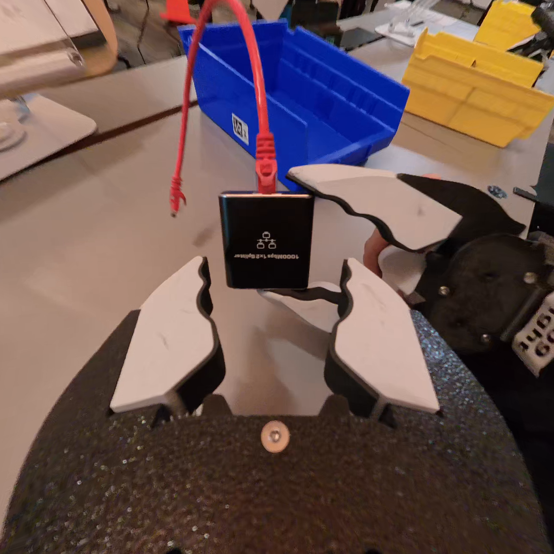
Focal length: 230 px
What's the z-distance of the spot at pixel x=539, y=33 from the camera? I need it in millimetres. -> 779 millimetres.
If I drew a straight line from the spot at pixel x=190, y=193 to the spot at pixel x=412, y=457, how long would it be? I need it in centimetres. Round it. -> 34 centimetres.
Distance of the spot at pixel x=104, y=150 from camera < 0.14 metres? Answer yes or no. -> No.
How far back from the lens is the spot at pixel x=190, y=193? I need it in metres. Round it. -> 0.32 metres.
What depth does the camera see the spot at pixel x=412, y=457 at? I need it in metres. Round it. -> 0.05 metres.
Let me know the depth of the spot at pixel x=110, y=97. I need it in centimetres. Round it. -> 41 centimetres.
